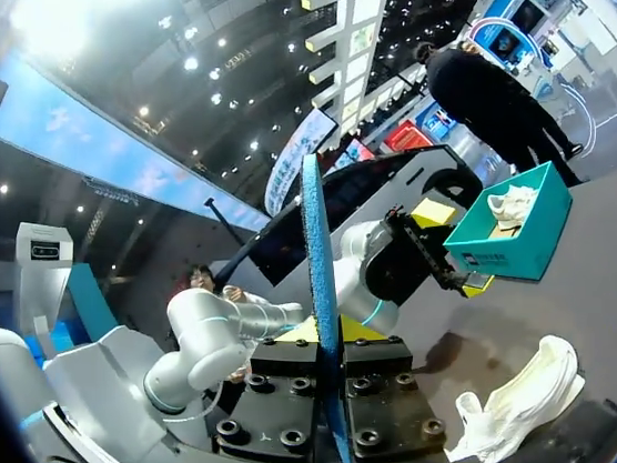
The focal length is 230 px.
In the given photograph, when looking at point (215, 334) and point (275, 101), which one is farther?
point (275, 101)

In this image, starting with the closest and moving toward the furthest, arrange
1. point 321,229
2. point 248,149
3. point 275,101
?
point 321,229
point 275,101
point 248,149

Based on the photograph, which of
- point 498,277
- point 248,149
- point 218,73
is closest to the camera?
point 498,277

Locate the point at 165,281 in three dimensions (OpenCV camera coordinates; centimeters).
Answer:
(-407.2, 138.9, 570.3)

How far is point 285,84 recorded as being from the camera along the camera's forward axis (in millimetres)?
5350

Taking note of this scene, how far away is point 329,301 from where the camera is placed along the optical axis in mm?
91

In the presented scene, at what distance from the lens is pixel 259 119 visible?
223.20 inches

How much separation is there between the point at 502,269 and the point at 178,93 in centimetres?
582.7

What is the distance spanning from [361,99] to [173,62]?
18.030 ft

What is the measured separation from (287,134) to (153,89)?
13.584 feet

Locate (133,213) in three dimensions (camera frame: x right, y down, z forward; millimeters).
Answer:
(-4567, -452, 4880)

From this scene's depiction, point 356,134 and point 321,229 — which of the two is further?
point 356,134

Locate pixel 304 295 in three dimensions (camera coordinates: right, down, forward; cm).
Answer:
(-5.3, 74.9, 268.4)

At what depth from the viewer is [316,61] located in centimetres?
530.6

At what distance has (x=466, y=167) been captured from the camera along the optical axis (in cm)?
265.9

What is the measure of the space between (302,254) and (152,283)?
546.5 centimetres

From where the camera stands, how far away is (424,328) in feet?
2.162

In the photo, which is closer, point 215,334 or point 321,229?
point 321,229

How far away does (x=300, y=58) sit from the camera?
4996mm

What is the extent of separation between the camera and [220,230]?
20.606 ft

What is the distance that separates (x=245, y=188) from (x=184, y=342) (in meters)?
6.854

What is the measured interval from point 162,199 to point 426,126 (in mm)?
7550

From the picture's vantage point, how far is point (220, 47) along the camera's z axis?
12.338ft
